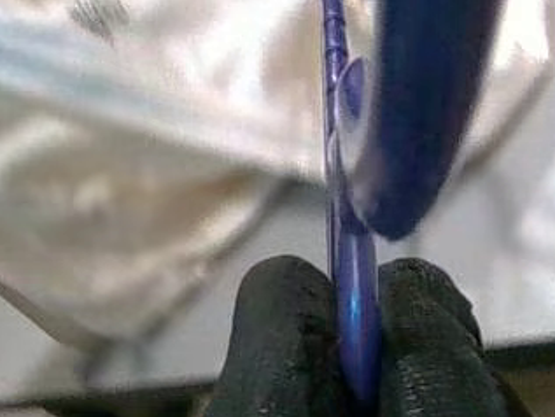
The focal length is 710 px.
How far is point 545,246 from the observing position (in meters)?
0.210

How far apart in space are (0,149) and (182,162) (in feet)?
0.233

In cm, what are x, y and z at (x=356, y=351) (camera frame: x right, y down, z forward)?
(0.8, 1.4, 7.1)

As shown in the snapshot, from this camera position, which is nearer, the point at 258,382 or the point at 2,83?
the point at 258,382

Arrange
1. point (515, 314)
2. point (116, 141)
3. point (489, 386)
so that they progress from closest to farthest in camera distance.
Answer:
point (489, 386), point (515, 314), point (116, 141)

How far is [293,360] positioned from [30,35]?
0.203 metres

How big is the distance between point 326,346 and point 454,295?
0.019 meters

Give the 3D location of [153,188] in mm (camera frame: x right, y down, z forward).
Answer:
(-54, -8, 305)

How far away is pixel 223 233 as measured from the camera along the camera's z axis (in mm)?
330

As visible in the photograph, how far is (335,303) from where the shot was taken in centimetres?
7.7

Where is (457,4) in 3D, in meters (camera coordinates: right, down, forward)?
(0.013, -0.015, 0.051)

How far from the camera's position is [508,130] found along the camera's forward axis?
251 millimetres

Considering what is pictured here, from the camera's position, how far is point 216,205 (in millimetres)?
328

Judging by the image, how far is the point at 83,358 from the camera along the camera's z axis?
38.2cm

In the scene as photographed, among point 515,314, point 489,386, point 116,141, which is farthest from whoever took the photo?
point 116,141

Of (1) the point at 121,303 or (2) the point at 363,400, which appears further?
(1) the point at 121,303

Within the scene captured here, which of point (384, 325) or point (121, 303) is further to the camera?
point (121, 303)

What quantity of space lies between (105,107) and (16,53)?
35 millimetres

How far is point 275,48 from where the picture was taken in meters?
0.263

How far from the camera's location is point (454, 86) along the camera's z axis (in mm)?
57

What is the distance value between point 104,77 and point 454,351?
20.4 centimetres

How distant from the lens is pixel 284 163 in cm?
26.7
